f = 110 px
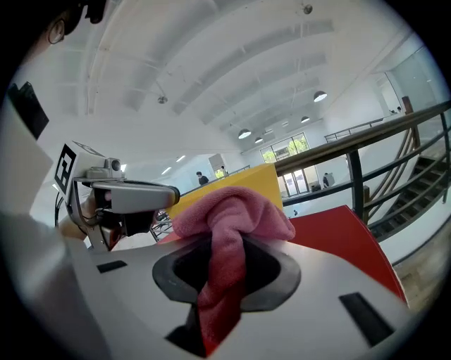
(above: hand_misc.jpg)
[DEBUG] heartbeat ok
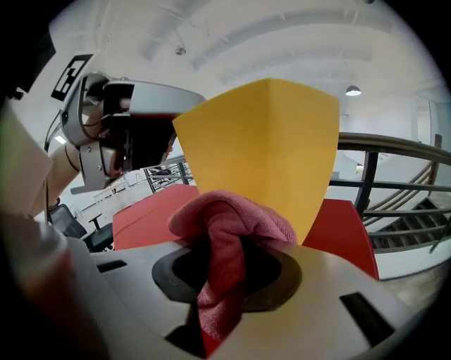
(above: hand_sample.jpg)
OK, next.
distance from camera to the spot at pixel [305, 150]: 0.07 metres.
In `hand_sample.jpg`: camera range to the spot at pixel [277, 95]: 0.06 metres.
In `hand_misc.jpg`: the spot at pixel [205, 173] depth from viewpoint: 5.42 metres.
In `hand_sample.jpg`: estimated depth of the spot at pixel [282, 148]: 0.08 metres.
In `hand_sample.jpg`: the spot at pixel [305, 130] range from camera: 0.07 metres.
